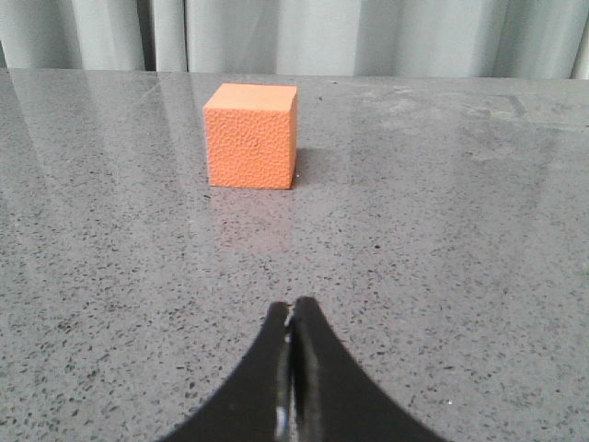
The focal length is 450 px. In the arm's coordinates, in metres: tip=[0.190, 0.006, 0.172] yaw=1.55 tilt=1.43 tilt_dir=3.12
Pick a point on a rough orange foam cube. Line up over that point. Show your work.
Rough orange foam cube: at (250, 119)
Spot straight below the gripper: below the picture
Gap right in the picture ≈ -0.031 m
Gap up in the picture ≈ 0.211 m
Picture right, in the arm's axes = (cos(yaw), sin(yaw)) = (cos(1.55), sin(1.55)) = (0.021, 1.000)
Picture up, in the arm's axes = (-sin(yaw), cos(yaw)) = (-1.000, 0.021)
Move = gap right × picture right + gap up × picture up = -0.031 × (0.021, 1.000) + 0.211 × (-1.000, 0.021) = (-0.212, -0.027) m
New position = tip + move = (0.190, 0.006) + (-0.212, -0.027) = (-0.022, -0.021) m
Length of the move = √((-0.212)² + (-0.027)²) = 0.214 m
Lined up to begin with (within 0.02 m)? 0.214 ≥ 0.02, so no
